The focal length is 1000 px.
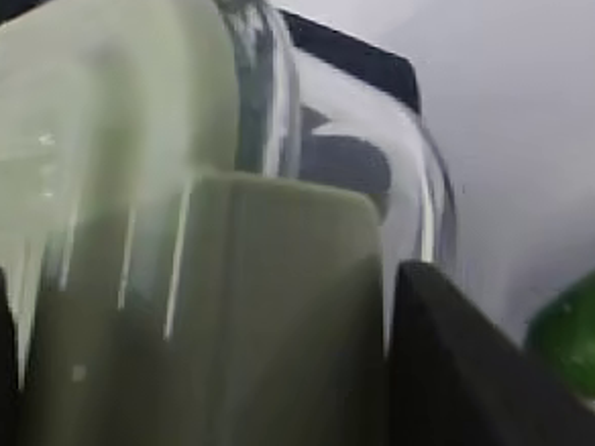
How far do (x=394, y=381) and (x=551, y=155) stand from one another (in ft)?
1.06

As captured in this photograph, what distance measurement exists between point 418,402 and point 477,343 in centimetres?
1.0

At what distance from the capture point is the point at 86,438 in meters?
0.11

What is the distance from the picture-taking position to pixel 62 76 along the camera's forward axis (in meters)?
0.13

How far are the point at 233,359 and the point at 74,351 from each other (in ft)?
0.07

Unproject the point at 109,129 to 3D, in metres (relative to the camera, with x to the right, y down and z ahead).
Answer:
(-0.022, -0.011, 0.117)

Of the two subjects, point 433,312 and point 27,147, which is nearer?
point 433,312

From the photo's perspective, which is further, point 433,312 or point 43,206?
point 43,206

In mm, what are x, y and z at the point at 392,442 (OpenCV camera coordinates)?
(10, 24, 117)

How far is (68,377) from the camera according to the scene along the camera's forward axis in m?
0.11

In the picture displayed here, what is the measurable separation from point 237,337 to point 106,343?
0.02 meters

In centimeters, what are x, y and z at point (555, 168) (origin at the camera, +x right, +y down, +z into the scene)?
(10.4, -2.3, 41.7)

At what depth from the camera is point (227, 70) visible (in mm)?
114

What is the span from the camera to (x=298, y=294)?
109 mm

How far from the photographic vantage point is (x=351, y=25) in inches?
20.08

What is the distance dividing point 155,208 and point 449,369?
0.118ft

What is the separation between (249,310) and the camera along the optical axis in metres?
0.10

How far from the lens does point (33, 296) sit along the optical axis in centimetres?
12.4

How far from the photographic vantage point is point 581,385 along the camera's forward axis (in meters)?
0.35
